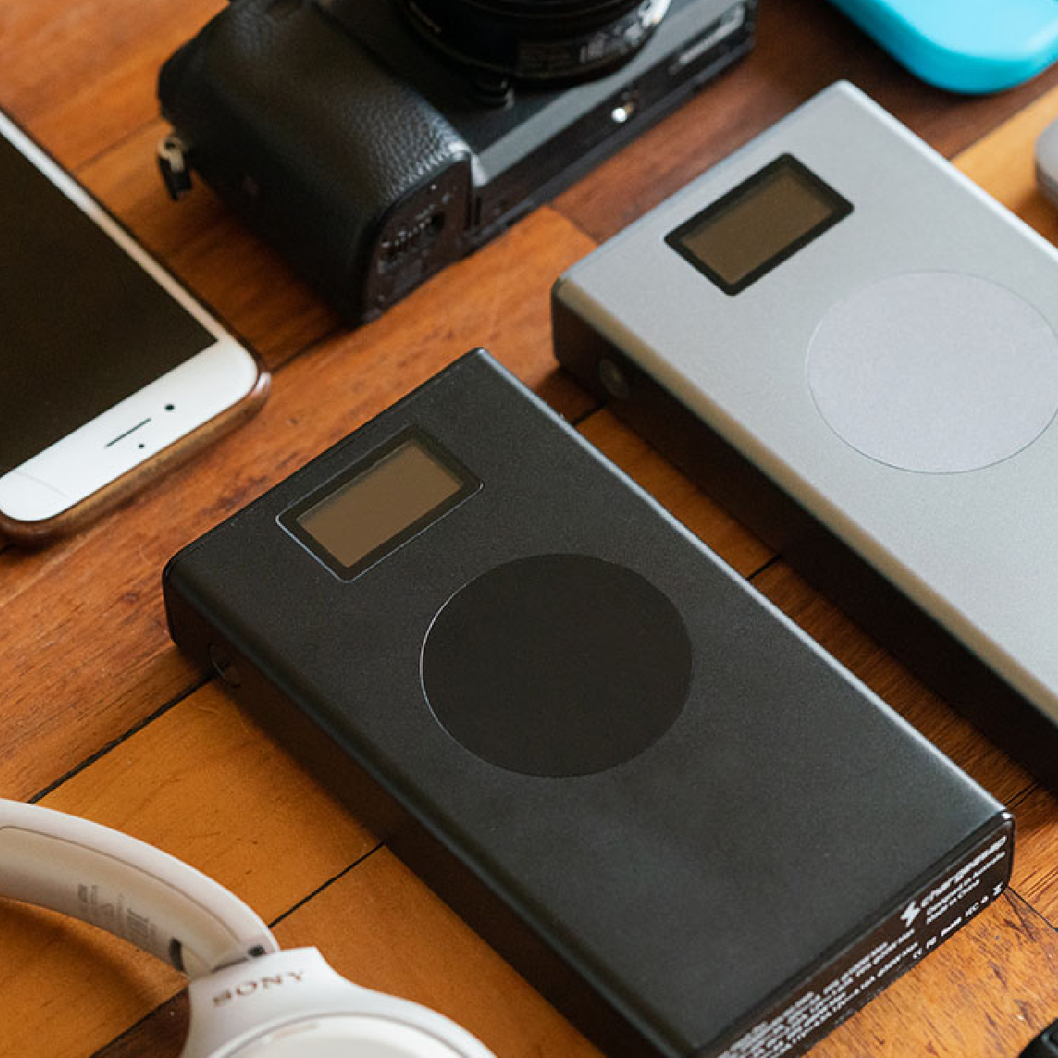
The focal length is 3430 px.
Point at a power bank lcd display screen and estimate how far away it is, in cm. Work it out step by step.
Pixel: (379, 505)
Opposite edges: (305, 544), (455, 462)
Apparent size = sqrt((455 - 305)^2 + (544 - 462)^2) = 171 px
Actual size ≈ 3.3 cm
Distance = focal length * actual size / apparent size = 3430 * 3.3 / 171 = 66.2 cm
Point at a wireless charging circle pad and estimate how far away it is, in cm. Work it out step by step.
Pixel: (557, 663)
Opposite edges: (422, 666), (689, 660)
Apparent size = sqrt((689 - 422)^2 + (666 - 660)^2) = 267 px
Actual size ≈ 5.0 cm
Distance = focal length * actual size / apparent size = 3430 * 5.0 / 267 = 64.2 cm
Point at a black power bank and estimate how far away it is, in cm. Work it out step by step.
Pixel: (587, 734)
Opposite edges: (270, 490), (891, 978)
Apparent size = sqrt((891 - 270)^2 + (978 - 490)^2) = 790 px
Actual size ≈ 14.6 cm
Distance = focal length * actual size / apparent size = 3430 * 14.6 / 790 = 63.4 cm
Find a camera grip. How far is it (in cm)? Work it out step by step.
Pixel: (310, 137)
Opposite edges: (211, 21), (392, 265)
Apparent size = sqrt((392 - 211)^2 + (265 - 21)^2) = 304 px
Actual size ≈ 6.2 cm
Distance = focal length * actual size / apparent size = 3430 * 6.2 / 304 = 70.0 cm
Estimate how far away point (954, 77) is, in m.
0.748
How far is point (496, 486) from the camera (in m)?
0.659
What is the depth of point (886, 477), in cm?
66.4
